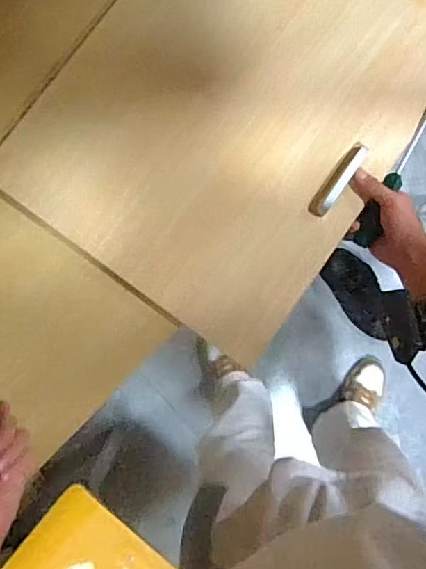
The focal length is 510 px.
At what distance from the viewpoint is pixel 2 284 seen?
0.653m

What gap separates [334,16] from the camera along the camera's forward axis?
0.601m

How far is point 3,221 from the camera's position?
646 mm

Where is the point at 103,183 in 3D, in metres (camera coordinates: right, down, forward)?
(-0.134, -0.125, 0.624)

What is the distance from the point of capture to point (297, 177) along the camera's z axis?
606 mm

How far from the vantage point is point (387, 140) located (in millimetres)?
600

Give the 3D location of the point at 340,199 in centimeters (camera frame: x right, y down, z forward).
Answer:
(15.5, -10.3, 60.0)

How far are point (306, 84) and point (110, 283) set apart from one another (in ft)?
1.139

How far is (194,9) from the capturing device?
0.612 meters

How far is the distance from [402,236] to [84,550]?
0.750 meters

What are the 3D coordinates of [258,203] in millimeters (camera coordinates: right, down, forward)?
(55, -99, 610)

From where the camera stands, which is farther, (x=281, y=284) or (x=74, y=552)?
(x=74, y=552)

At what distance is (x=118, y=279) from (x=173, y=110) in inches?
8.57

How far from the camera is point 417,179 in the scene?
1322 millimetres

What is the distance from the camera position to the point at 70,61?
618mm

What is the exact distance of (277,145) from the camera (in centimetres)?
61.1

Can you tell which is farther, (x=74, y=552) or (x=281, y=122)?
(x=74, y=552)

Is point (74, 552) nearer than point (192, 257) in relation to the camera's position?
No

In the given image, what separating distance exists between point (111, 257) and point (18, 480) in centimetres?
25.0

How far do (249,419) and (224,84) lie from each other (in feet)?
2.474

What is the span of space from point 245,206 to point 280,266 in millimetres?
83
